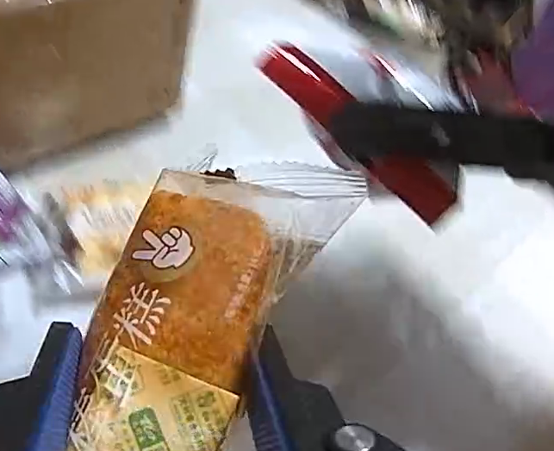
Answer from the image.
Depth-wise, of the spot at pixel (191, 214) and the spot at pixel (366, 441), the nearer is the spot at pixel (366, 441).
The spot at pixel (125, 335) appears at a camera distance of 10.6cm.
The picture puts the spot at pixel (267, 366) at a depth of 10.5cm.
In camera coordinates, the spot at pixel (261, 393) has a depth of 10.0cm.
